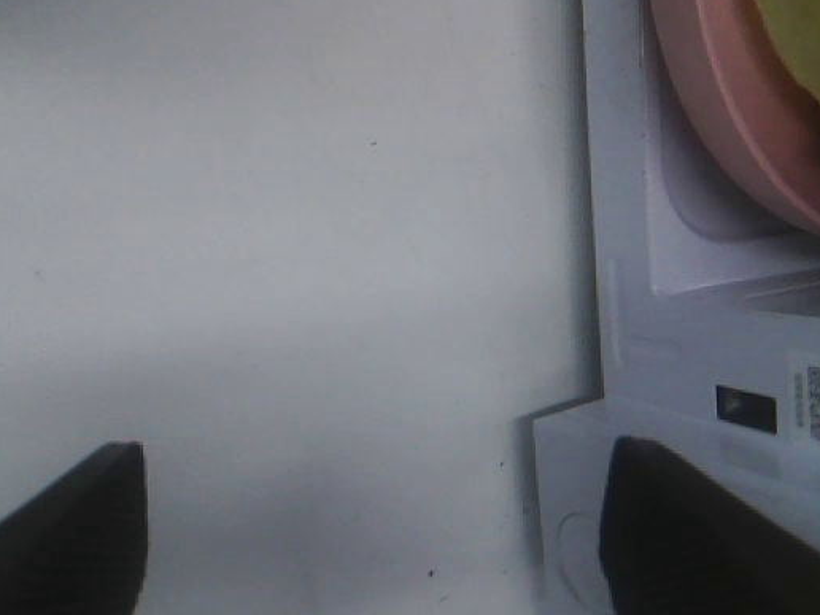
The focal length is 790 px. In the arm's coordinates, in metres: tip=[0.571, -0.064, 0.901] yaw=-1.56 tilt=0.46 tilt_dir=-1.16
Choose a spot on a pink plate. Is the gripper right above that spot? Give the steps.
Pink plate: pixel (749, 143)
Where the gripper would land: (169, 305)
Gap right in the picture ≈ 0.160 m
Gap up in the picture ≈ 0.053 m
Picture right, in the arm's axes = (cos(yaw), sin(yaw)) = (cos(-1.56), sin(-1.56)) = (0.011, -1.000)
Picture up, in the arm's axes = (-sin(yaw), cos(yaw)) = (1.000, 0.011)
Move = gap right × picture right + gap up × picture up = 0.160 × (0.011, -1.000) + 0.053 × (1.000, 0.011) = (0.055, -0.159) m
Target = tip + move = (0.571, -0.064) + (0.055, -0.159) = (0.626, -0.223) m
Distance to move = √(0.055² + (-0.159)²) = 0.168 m
Lined up (within 0.02 m)? 0.168 ≥ 0.02, so no
